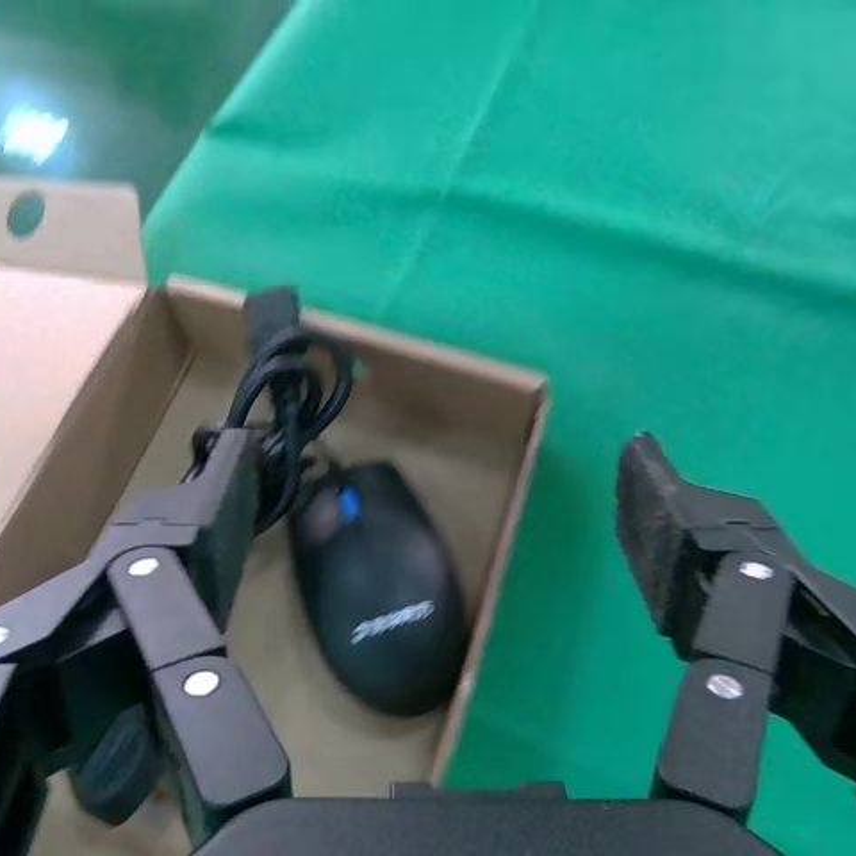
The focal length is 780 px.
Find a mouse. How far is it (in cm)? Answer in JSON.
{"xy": [377, 578], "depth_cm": 29.6}
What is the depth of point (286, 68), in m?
0.478
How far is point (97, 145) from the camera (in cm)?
45.4
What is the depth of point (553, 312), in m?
0.388
